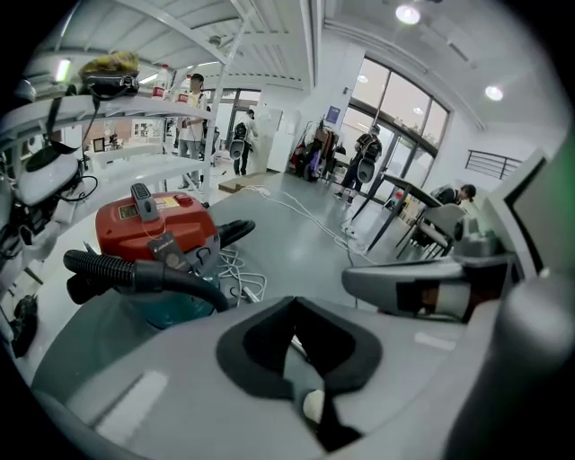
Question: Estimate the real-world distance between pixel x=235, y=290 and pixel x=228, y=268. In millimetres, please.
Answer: Around 193 millimetres

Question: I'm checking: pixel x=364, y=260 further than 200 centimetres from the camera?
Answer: No

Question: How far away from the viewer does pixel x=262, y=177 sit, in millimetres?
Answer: Around 2725 millimetres

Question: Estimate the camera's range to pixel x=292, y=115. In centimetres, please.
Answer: Around 294.9 centimetres

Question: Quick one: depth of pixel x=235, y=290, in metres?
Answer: Around 0.479 metres

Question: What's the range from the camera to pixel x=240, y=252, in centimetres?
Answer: Around 76.3 centimetres

